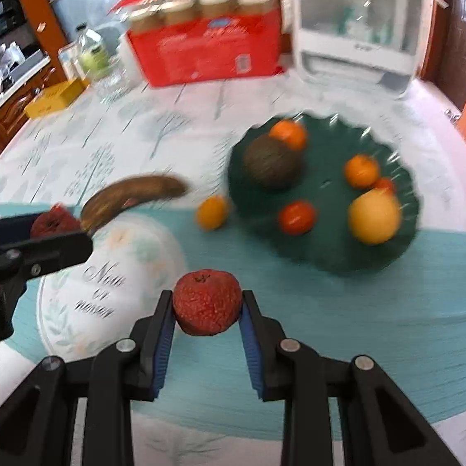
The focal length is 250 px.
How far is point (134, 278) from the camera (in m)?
0.261
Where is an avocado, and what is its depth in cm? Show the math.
Pixel: (270, 162)
Edge pixels: (246, 147), (298, 180)
Apparent span = √((298 − 246)² + (180 − 147)²) = 62 px
True span ≈ 6.5 cm
Depth = focal length × true span ÷ apparent span = 250 × 6.5 ÷ 62 = 26.2 cm
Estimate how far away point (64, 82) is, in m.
0.565
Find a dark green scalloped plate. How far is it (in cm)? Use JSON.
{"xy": [328, 246], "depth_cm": 23.1}
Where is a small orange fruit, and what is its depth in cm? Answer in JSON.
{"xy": [287, 131], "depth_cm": 27.3}
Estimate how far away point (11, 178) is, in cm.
43.1
